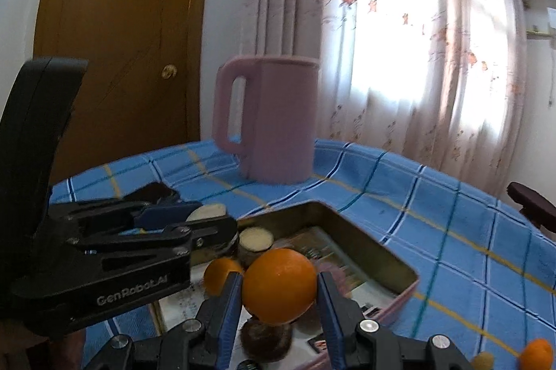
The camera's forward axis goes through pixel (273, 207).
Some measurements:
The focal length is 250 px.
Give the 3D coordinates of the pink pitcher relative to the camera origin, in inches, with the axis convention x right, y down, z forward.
(-0.1, -4.2, 15.4)
